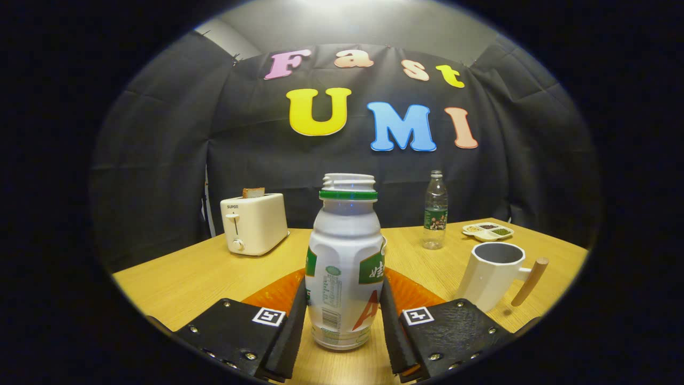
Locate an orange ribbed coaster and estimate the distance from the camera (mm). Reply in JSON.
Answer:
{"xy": [411, 294], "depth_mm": 85}

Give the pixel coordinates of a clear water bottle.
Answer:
(435, 210)

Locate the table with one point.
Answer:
(187, 277)

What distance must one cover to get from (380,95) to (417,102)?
0.216 meters

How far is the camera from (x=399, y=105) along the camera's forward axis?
79.3 centimetres

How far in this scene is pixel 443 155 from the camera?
79.1cm

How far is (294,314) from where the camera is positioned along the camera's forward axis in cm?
6.9

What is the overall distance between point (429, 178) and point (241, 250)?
84.4 cm

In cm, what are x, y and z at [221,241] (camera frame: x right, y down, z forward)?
(-38.1, 17.1, 43.9)

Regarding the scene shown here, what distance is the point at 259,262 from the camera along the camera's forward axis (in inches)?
12.42

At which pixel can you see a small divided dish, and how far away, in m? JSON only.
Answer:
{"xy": [486, 232], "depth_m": 0.375}

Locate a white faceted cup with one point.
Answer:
[492,275]

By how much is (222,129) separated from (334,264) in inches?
40.43

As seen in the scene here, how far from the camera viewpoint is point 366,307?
0.093 metres

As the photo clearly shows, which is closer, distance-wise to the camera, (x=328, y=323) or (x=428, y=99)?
(x=328, y=323)

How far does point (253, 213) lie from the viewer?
1.140ft

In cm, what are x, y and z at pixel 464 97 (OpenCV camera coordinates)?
(78.4, -72.4, 76.2)

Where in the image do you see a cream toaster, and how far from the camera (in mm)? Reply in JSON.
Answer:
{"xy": [253, 224], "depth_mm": 346}

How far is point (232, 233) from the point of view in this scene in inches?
13.22

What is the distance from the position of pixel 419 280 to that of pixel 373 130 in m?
0.762

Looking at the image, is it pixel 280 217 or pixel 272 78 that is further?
pixel 272 78

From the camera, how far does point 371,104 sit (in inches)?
31.22
